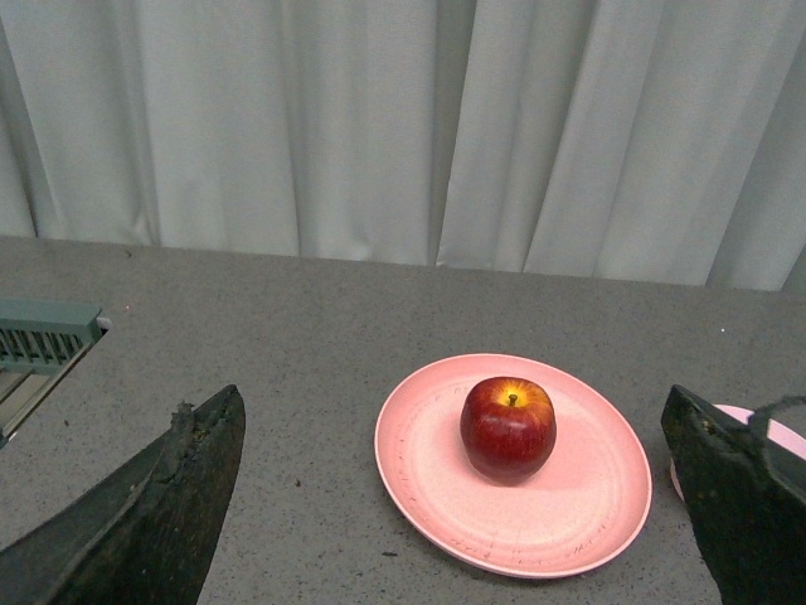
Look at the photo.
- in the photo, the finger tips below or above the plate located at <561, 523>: above
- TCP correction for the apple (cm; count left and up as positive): [-7.1, -20.0]
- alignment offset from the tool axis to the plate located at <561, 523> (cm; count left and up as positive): [-11.4, -27.2]
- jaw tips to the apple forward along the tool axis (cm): 20.8
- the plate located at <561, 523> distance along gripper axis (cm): 17.5
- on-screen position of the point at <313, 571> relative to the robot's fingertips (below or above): below
